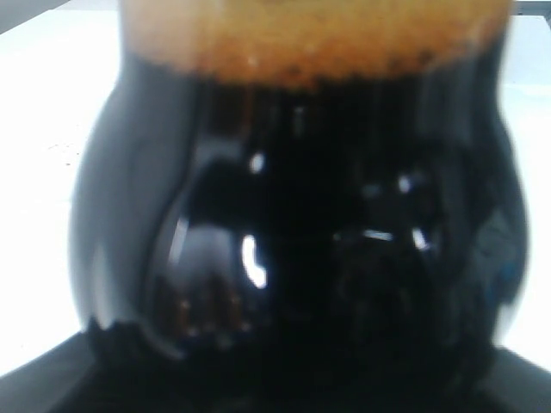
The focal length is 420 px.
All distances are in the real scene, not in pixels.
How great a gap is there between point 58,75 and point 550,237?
508mm

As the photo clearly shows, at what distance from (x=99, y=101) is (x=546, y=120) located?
1.356ft

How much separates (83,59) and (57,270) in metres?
0.348

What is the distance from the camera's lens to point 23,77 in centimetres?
50.1

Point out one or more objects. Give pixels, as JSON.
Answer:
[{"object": "dark bottle", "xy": [293, 216]}]

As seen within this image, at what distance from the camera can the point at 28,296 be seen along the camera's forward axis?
10.23 inches

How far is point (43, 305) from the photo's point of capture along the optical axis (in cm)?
25.3

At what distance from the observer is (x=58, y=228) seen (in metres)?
0.301

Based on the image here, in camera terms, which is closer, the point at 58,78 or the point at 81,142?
the point at 81,142

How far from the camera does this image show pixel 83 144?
36.7 cm

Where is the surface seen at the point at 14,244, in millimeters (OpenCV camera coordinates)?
(-178, 39, 294)

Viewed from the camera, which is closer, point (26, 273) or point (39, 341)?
point (39, 341)

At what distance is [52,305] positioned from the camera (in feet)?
0.830

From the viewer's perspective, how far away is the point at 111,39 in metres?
0.583

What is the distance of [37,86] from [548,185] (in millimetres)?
503

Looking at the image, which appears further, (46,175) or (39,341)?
(46,175)

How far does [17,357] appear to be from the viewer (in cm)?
22.5

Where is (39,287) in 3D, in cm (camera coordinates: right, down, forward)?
(-14.5, 6.2, 26.5)
